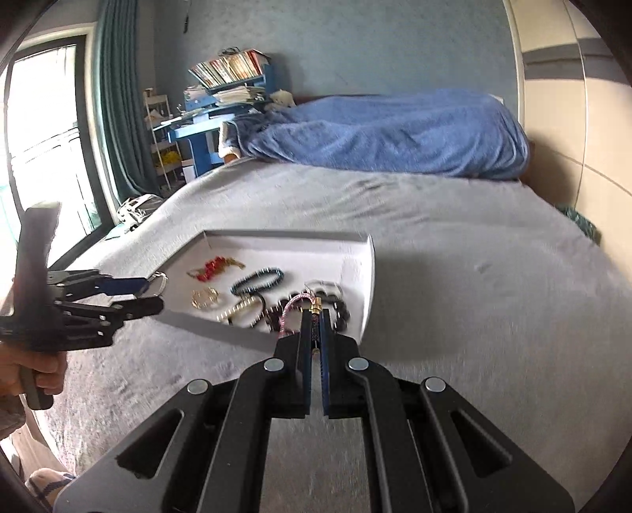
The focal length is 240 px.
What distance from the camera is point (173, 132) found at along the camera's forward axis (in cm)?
142.5

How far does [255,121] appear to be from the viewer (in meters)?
1.109

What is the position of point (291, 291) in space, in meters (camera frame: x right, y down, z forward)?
(-0.027, 0.041, 0.307)

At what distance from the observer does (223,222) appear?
0.527 meters

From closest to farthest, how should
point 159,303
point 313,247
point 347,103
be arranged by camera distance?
point 159,303 < point 313,247 < point 347,103

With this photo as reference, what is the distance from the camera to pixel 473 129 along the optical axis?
0.688 m

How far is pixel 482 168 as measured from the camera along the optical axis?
0.705m

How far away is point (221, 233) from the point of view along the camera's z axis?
0.402 m

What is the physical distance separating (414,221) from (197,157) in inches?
75.68

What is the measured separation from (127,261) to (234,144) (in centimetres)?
80.6

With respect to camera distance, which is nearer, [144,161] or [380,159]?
[380,159]

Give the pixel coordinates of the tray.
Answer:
(368,277)

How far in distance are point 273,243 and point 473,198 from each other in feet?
1.866

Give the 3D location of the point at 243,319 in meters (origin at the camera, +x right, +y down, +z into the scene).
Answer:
(-0.081, 0.070, 0.270)

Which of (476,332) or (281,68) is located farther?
(281,68)

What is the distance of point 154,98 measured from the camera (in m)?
1.497

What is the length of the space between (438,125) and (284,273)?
91.9 cm

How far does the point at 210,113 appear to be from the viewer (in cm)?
130.3

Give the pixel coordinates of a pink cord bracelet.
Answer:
[288, 308]
